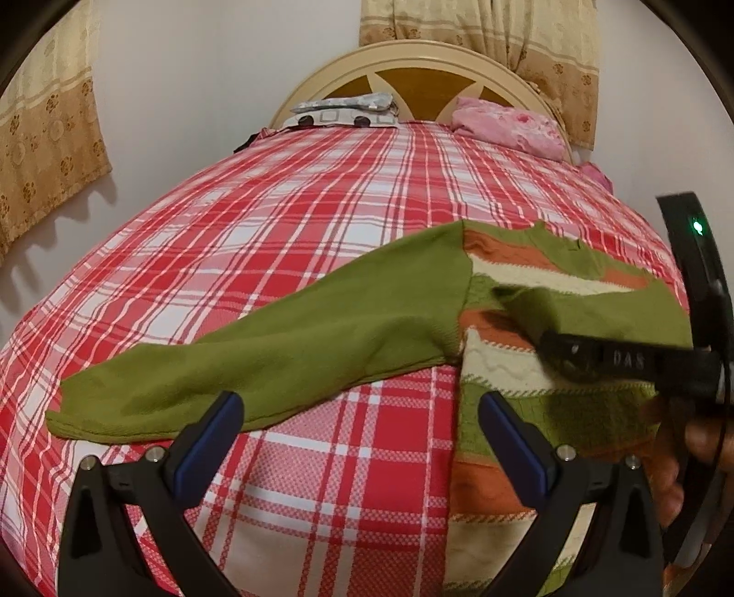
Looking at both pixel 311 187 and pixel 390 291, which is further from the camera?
pixel 311 187

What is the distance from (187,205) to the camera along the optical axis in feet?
1.395

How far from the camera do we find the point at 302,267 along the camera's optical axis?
0.264 metres

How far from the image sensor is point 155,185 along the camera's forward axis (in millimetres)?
1084

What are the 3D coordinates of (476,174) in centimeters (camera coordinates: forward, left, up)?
(50.9, -25.0, 29.5)

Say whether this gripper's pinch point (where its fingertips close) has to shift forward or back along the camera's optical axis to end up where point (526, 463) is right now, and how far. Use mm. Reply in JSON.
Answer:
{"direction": "back", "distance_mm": 64}

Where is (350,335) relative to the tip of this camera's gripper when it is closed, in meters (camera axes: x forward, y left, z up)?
(0.043, 0.005, 0.021)

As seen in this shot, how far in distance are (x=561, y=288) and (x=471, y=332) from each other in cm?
15.0

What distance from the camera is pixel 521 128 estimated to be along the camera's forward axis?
842 millimetres

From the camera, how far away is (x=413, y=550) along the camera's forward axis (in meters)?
0.098

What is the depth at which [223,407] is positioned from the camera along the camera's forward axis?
0.093 m

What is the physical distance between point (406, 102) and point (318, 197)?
1.260 m

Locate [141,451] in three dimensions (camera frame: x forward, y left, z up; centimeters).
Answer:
(12.7, 14.5, -9.2)

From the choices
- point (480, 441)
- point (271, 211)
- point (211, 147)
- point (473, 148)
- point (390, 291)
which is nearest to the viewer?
point (480, 441)

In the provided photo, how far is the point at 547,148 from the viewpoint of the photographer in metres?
0.817

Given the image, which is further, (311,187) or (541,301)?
(311,187)

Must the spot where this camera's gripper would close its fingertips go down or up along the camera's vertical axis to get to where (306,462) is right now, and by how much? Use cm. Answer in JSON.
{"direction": "down", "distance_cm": 4.6}

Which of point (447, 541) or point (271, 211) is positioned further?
point (271, 211)

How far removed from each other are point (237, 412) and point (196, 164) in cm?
180.4

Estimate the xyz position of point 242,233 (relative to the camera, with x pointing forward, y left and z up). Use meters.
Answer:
(0.324, 0.147, 0.101)

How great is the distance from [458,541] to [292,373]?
0.131 m

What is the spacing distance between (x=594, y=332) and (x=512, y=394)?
0.322 feet

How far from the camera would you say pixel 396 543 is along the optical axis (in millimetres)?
102

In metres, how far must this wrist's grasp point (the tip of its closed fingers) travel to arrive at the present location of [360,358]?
0.037

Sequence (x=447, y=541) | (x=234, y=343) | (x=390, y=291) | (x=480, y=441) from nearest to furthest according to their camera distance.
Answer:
1. (x=447, y=541)
2. (x=480, y=441)
3. (x=234, y=343)
4. (x=390, y=291)

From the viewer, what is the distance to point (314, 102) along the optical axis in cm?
103.0

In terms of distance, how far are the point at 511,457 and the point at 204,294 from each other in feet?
0.876
